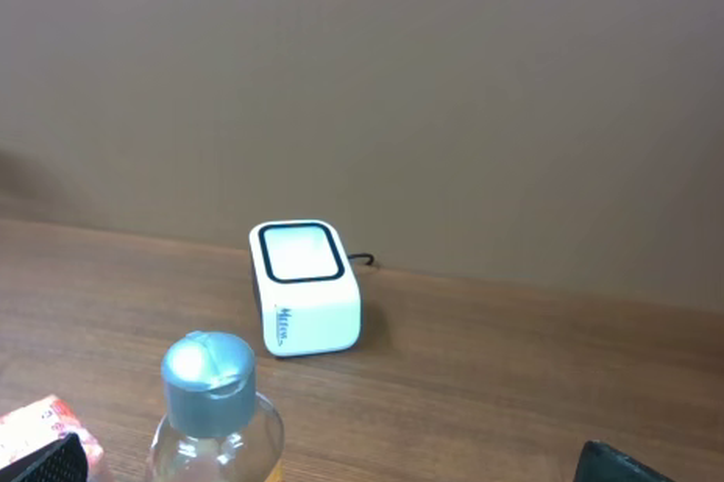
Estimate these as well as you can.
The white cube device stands 3.5 inches high.
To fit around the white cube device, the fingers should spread 3.6 inches.
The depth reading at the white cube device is 17.5 inches.
